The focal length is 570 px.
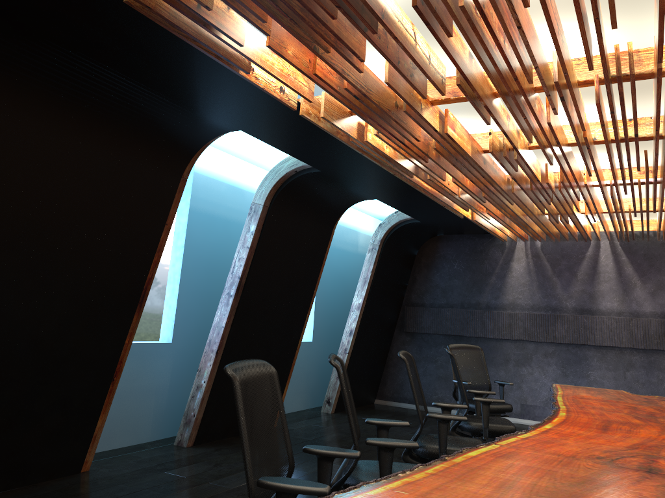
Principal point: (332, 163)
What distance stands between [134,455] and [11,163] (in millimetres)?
3402

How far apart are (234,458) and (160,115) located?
3.61 m

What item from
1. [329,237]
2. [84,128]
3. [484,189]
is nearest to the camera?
[84,128]

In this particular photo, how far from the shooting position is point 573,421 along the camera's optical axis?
426 cm

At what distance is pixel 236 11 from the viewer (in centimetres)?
288

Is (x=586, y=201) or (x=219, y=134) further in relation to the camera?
(x=586, y=201)

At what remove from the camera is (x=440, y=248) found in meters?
10.5

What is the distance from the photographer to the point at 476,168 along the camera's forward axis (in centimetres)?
546

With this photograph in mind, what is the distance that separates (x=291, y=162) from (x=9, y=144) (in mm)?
3100

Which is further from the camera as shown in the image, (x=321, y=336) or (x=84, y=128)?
(x=321, y=336)

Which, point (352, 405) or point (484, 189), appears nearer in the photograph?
point (352, 405)

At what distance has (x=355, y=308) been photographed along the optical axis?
921cm

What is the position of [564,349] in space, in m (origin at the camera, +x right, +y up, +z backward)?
(3.71, -2.97, -9.11)

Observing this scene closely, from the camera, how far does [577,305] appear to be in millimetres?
9184

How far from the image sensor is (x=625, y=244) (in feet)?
29.8

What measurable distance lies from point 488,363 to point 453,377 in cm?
281

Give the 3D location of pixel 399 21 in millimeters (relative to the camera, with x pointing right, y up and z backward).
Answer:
(364, 771, -3087)

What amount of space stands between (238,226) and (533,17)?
5.21 m

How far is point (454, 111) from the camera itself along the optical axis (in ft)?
19.0

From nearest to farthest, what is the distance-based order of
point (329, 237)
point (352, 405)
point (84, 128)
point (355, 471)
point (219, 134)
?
point (355, 471), point (352, 405), point (84, 128), point (219, 134), point (329, 237)

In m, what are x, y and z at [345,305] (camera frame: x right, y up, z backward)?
(0.25, -2.66, -10.65)

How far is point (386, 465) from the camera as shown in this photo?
10.3 feet

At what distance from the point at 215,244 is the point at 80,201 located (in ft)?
10.4
